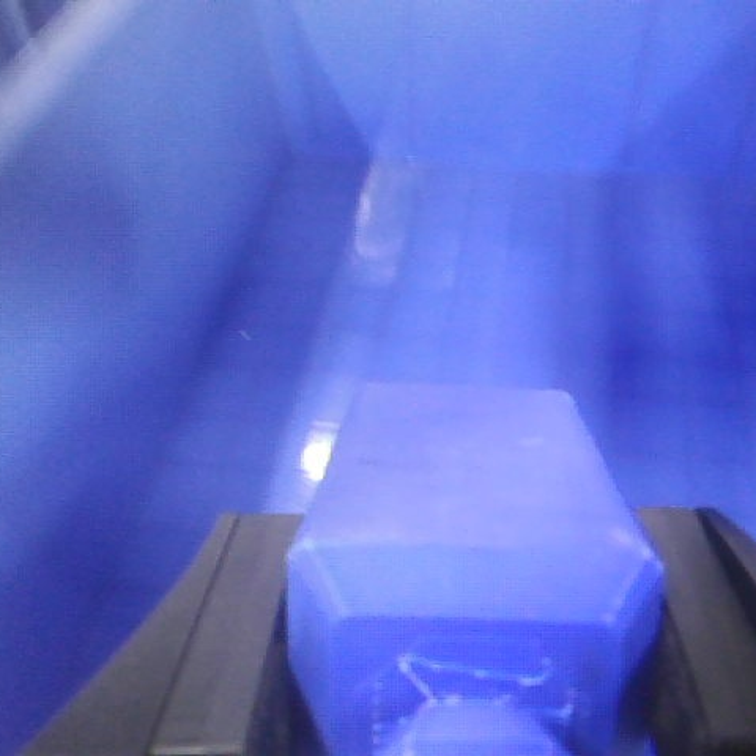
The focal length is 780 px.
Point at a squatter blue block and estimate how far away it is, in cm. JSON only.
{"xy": [476, 574], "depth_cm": 8.0}
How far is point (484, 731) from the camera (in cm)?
7.7
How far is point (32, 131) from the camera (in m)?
0.267
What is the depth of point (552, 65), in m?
0.456
